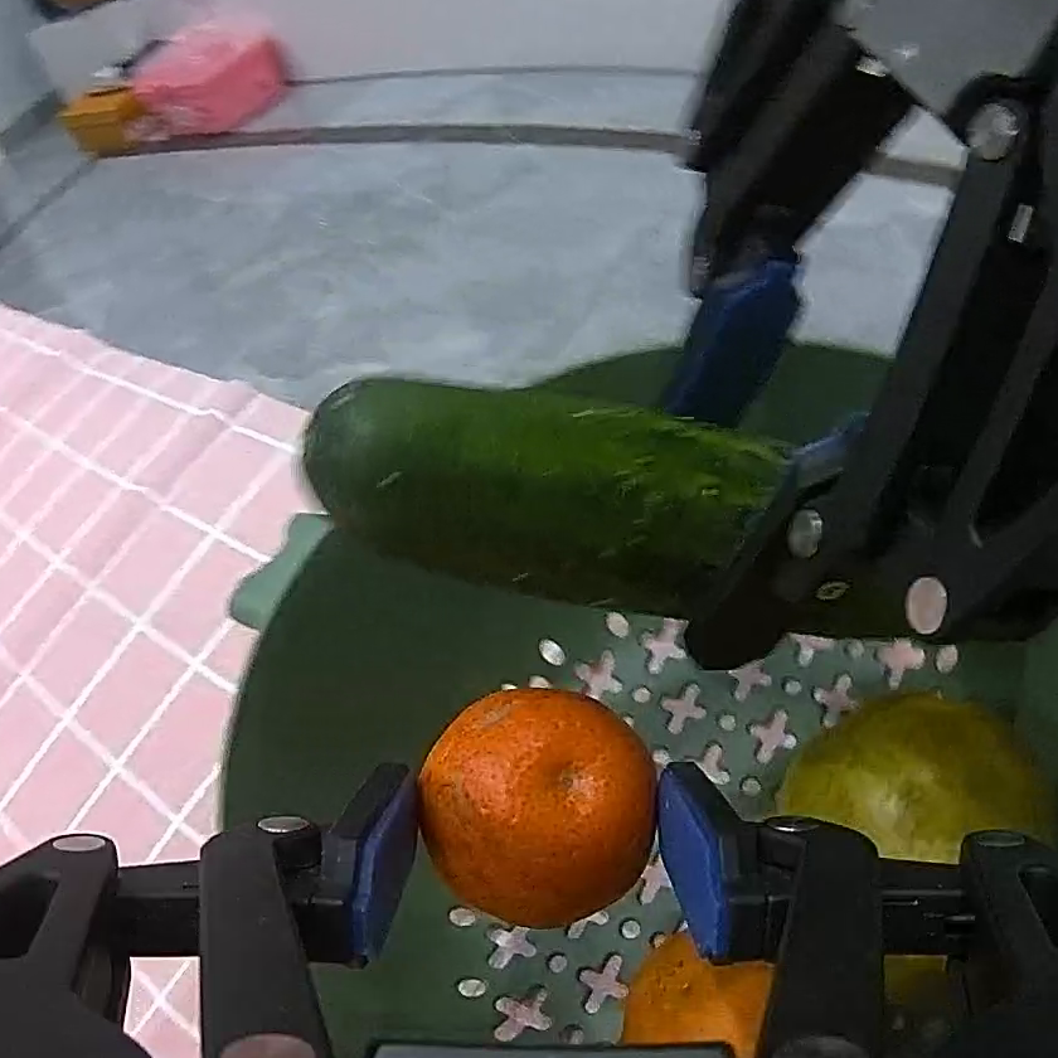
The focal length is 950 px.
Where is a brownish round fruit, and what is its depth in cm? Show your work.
Location: (539, 787)
Edge pixels: (537, 690), (537, 927)
Size in the image = 927 - 690 = 237 px
True size ≈ 3.7 cm
Depth = focal length · true size / size in the image = 950 · 3.7 / 237 = 14.8 cm
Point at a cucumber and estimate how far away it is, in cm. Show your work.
Location: (532, 491)
Edge pixels: (518, 591), (558, 392)
Size in the image = √((558 - 518)² + (591 - 392)²) = 203 px
True size ≈ 3.0 cm
Depth = focal length · true size / size in the image = 950 · 3.0 / 203 = 14.0 cm
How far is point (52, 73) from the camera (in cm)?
226.1
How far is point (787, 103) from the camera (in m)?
0.125
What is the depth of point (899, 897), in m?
0.091
